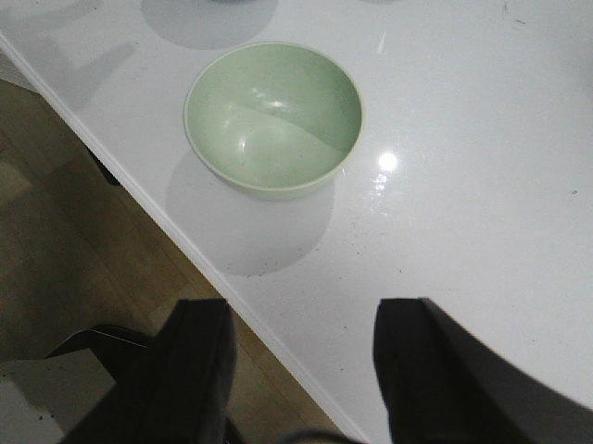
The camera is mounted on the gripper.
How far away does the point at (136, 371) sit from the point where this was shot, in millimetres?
approximately 84 mm
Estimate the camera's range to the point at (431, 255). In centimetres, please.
approximately 36.3 cm
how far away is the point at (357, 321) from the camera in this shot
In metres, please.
approximately 0.339 m
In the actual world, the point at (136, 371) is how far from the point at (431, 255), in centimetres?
approximately 31.1 cm
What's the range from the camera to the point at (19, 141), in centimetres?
approximately 125.3 cm
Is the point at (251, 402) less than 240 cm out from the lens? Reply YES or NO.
YES
